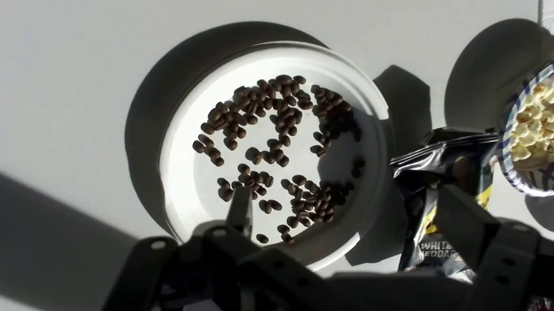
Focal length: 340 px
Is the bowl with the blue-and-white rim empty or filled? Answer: filled
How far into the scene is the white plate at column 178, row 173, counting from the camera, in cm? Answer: 30.3cm
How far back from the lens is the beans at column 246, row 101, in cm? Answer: 29.8cm
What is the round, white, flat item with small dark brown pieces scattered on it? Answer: plate
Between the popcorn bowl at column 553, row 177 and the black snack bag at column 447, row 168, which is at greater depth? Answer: the popcorn bowl
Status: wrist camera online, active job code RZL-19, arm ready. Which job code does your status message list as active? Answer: RZL-19
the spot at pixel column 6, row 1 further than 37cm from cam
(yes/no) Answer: no
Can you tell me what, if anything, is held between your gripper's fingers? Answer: nothing visible
